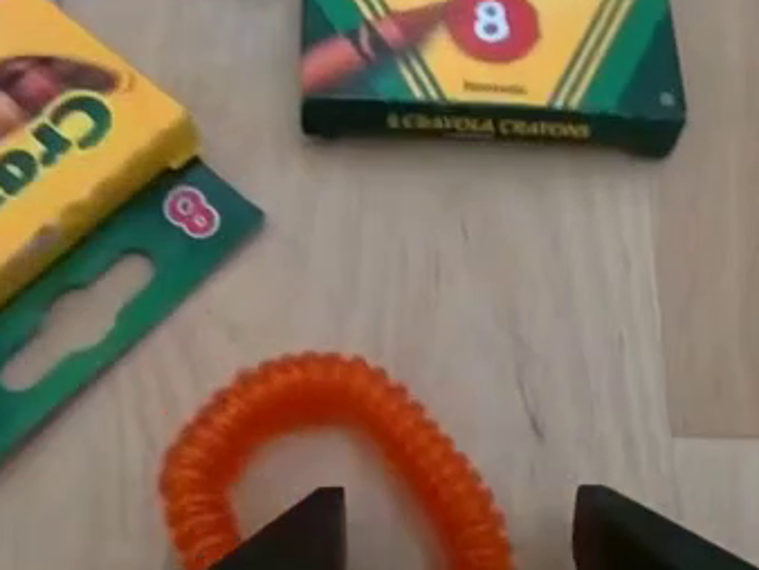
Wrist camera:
Input: Quick question: if the gripper goes left, does it move toward the red coil? Return a boolean.
Output: true
Input: which vertical way in the frame should the gripper move to line up with the red coil?
Output: up
